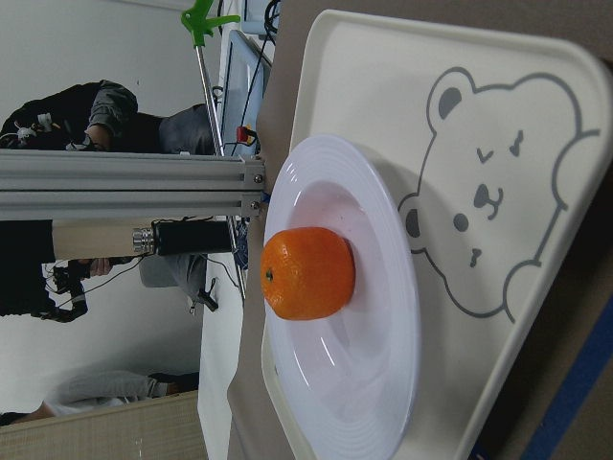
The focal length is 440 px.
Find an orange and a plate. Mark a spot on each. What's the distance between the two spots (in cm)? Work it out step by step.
Orange: at (307, 268), depth ≈ 29.9 cm
Plate: at (348, 364), depth ≈ 33.1 cm
Offset across the image ≈ 8.0 cm
Depth offset = 33.1 - 29.9 = 3.2 cm
Distance = √(offset across the image² + depth offset²) = √(8.0² + 3.2²) = 8.6 cm
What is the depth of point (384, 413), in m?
0.256
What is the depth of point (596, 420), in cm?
16.5
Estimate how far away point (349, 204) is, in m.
0.316
